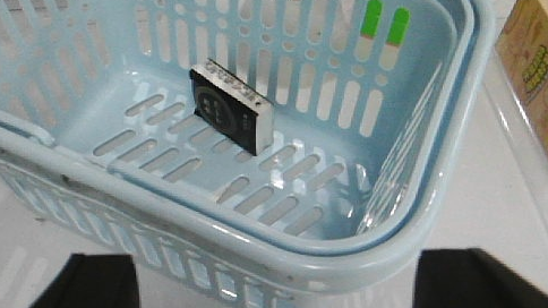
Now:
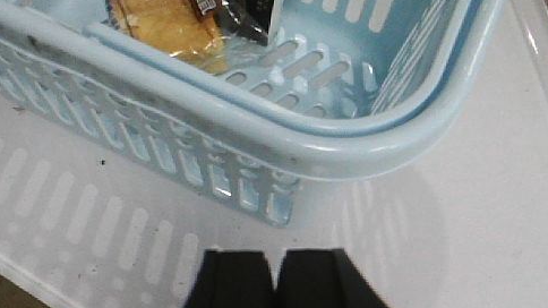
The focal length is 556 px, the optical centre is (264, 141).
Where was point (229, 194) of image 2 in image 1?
[235, 295]
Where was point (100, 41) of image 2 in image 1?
[122, 176]
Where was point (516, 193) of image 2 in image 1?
hidden
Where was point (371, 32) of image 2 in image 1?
[362, 137]
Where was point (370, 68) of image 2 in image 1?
[363, 170]
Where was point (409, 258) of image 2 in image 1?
out of view
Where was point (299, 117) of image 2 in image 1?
[293, 239]
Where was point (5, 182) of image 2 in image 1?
[26, 290]
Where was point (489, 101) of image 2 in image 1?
[476, 196]
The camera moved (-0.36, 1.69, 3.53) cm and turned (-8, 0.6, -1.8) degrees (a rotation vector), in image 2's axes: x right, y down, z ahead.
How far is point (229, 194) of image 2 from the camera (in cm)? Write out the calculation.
In image 1: (235, 295)
Lens distortion: small
Corrected for the turn = (235, 295) rotated by (8, -0.6, 1.8) degrees = (227, 213)
Shift in y = 213 − 194 = 19 px
Pixels from centre = 213 − 141 = 72 px
Depth = (focal length × move down − pixels from centre × move ahead) / shift = (556 × 1.69 − 72 × 3.53) / 19 = (939.64 − 254.16) / 19 = 685.48 / 19 = 36.1 cm
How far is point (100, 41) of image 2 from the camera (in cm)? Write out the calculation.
In image 1: (122, 176)
Lens distortion: small
Corrected for the turn = (122, 176) rotated by (8, -0.6, 1.8) degrees = (116, 94)
Shift in y = 94 − 41 = 53 px
Pixels from centre = 94 − 141 = -47 px
Depth = (focal length × move down − pixels from centre × move ahead) / shift = (556 × 1.69 − (-47) × 3.53) / 53 = (939.64 − (-165.91)) / 53 = 1105.55 / 53 = 20.9 cm
